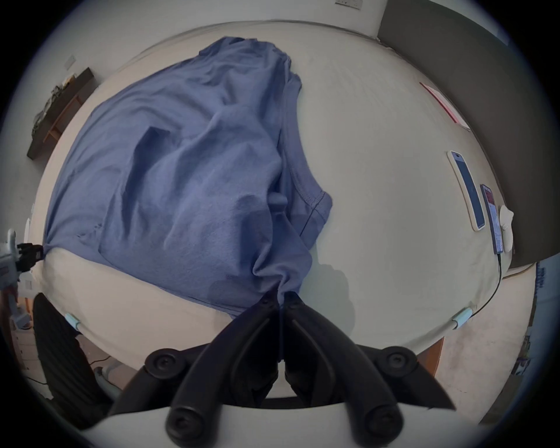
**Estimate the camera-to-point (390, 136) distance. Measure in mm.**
177 mm

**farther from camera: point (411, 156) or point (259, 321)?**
Point (411, 156)

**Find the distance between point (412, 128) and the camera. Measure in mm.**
190 mm

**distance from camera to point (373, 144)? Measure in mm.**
170 mm

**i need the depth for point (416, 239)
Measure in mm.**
142 mm

